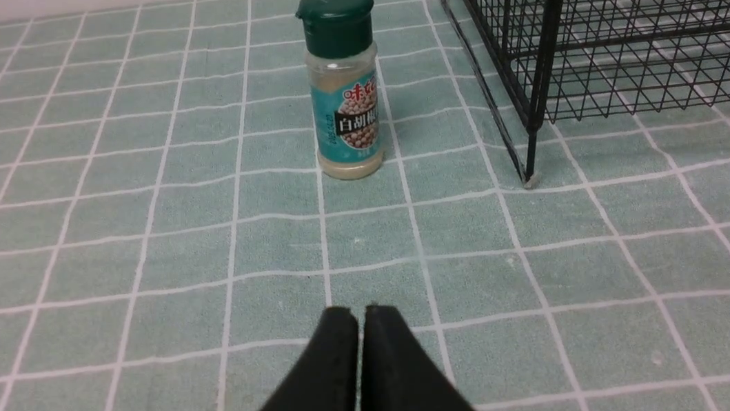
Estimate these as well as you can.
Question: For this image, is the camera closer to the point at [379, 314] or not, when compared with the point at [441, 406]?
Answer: No.

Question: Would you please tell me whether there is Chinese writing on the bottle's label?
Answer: Yes, there are Chinese characters on the bottle's label.

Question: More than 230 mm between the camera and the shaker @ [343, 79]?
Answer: Yes.

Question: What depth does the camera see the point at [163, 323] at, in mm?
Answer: 285 mm.

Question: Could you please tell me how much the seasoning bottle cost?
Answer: I'm sorry, but the photo doesn't show what the bottle cost, so I can't tell.

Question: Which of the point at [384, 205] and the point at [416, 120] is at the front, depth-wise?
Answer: The point at [384, 205].

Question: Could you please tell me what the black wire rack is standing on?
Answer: The black wire rack is standing on a surface with a checked pattern of pale lines.

